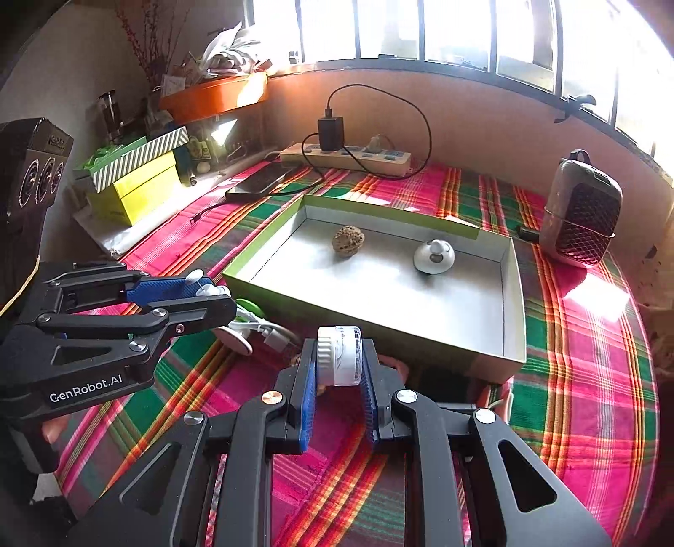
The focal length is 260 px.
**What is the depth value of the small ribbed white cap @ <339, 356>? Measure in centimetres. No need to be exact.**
~10 centimetres

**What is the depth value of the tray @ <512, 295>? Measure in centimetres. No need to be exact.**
~19 centimetres

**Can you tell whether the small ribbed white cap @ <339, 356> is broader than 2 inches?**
No

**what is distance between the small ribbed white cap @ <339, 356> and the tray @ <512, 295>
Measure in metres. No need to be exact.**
~0.18 metres

